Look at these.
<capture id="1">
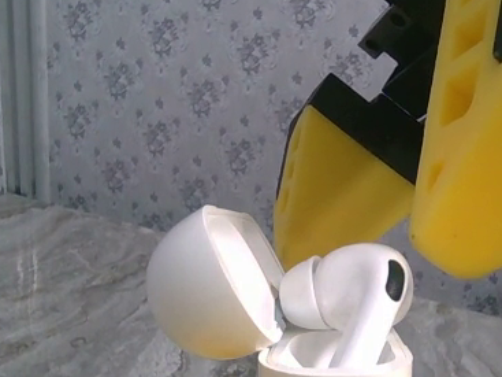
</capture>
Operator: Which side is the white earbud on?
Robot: Right.
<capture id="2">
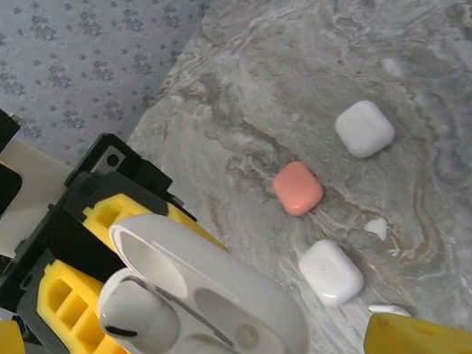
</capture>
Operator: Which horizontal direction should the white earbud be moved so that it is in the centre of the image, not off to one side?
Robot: Right.
